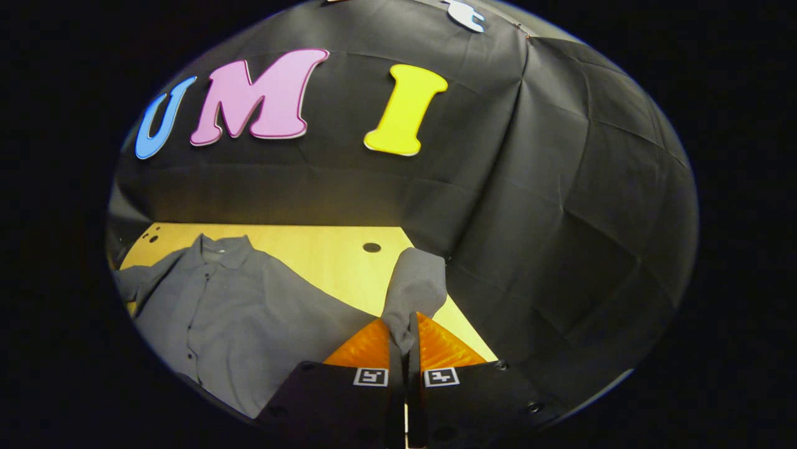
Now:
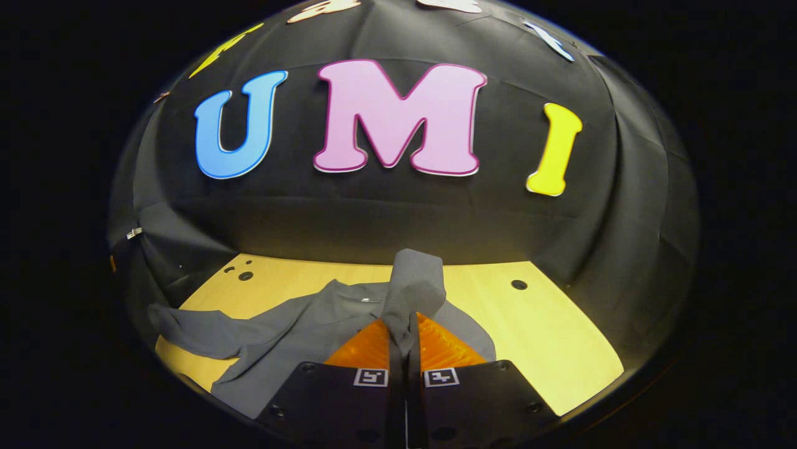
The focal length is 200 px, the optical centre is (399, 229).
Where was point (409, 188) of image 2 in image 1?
[252, 152]
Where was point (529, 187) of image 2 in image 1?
[368, 144]
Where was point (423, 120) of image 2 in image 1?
[262, 97]
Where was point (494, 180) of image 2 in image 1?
[329, 140]
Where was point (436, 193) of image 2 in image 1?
[272, 156]
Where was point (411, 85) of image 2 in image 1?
[261, 73]
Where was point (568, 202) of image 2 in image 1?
[435, 166]
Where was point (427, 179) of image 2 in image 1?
[265, 143]
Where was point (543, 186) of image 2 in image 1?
[388, 144]
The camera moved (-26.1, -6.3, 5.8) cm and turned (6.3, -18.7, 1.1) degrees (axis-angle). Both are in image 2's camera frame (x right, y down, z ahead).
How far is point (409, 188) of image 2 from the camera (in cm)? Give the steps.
Same point in image 1: (252, 152)
Lens distortion: too large to triangulate
Depth by eye: about 43.4 cm
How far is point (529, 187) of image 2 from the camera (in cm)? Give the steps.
Same point in image 1: (368, 144)
Lens distortion: too large to triangulate
Depth by eye: about 42.7 cm
